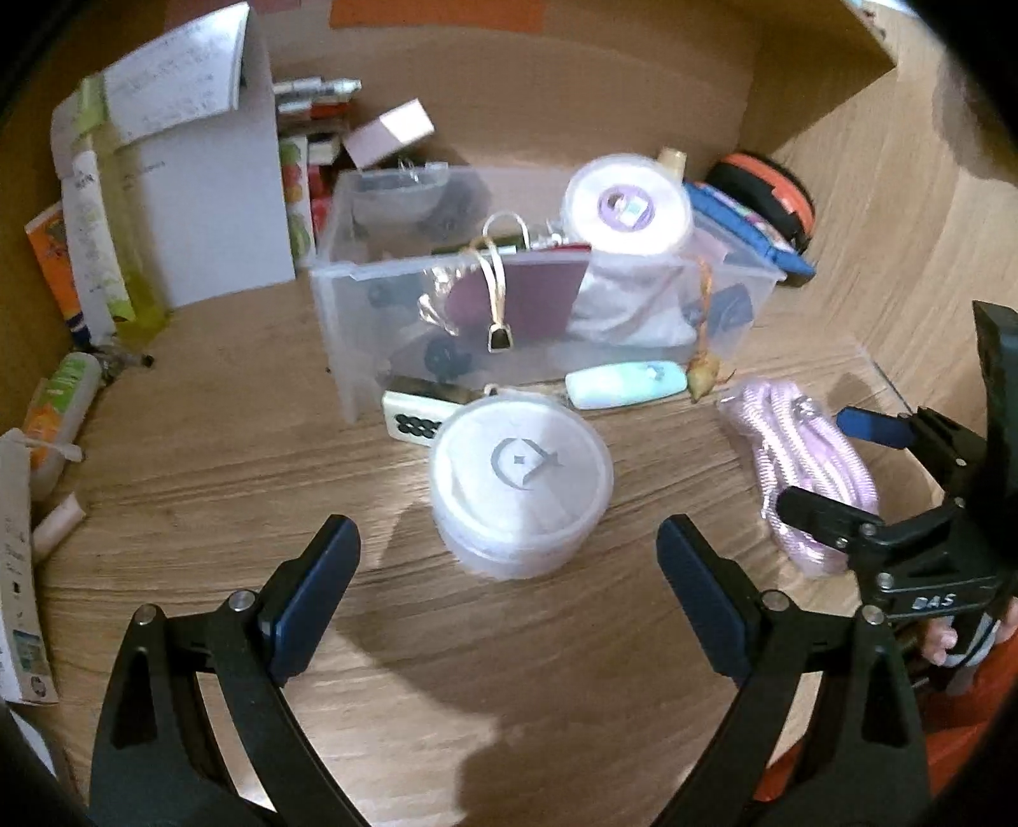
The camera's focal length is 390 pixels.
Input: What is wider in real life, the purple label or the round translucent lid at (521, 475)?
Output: The round translucent lid
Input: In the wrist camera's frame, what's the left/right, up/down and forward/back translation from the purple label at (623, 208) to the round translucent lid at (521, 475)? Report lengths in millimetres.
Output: 53 millimetres to the left, 122 millimetres down, 42 millimetres back
